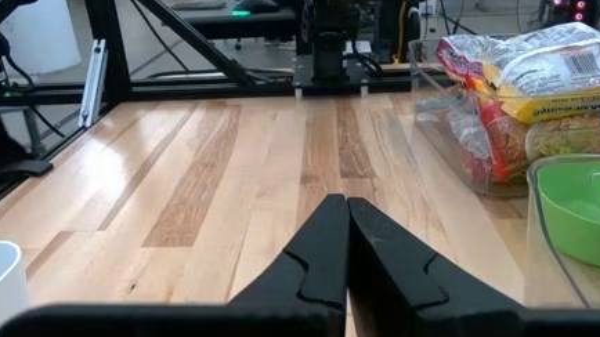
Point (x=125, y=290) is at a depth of 0.349 m.
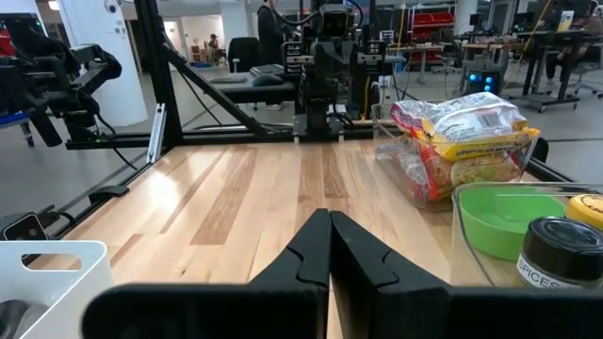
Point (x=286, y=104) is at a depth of 1.282 m.
